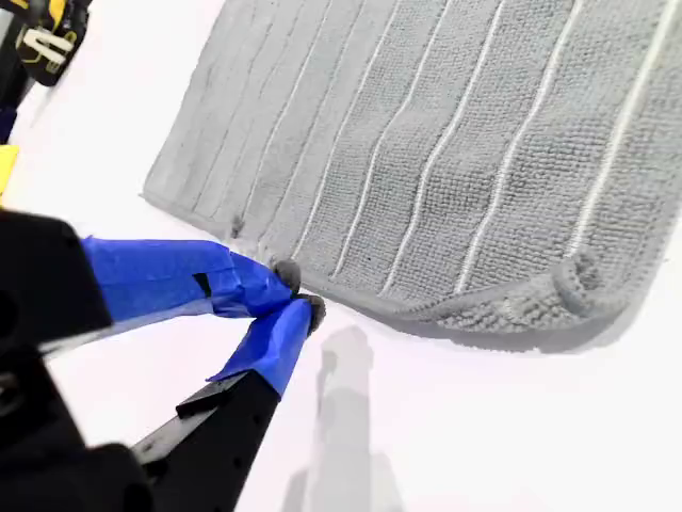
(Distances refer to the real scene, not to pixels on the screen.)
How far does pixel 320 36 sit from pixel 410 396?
0.175 meters

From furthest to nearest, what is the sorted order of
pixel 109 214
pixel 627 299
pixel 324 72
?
pixel 109 214, pixel 324 72, pixel 627 299

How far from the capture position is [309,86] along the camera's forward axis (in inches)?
8.89

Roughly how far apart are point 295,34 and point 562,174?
175 millimetres

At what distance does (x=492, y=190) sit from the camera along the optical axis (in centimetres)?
14.3

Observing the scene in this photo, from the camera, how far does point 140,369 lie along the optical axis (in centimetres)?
25.3

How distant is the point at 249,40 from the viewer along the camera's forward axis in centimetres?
28.6

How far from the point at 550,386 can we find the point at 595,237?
0.126 ft

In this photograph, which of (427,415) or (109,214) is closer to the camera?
(427,415)

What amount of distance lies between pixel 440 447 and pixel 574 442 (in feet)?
0.117

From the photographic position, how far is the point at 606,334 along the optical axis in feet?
0.374

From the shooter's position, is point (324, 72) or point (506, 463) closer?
point (506, 463)

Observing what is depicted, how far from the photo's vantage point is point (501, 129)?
0.148 metres

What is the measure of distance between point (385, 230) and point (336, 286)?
27mm

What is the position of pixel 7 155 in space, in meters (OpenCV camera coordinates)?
(-0.550, -0.163, 0.789)

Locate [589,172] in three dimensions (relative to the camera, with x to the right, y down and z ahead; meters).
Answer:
(0.064, -0.021, 0.125)

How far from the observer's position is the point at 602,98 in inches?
5.08

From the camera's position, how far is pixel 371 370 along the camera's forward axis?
15.7 cm

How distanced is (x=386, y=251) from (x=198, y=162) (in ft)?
0.552

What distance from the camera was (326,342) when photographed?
0.569 ft

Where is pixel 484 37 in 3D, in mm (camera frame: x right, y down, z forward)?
(48, -74, 164)

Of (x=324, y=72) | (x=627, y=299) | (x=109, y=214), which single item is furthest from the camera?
(x=109, y=214)

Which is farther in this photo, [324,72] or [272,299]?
[324,72]
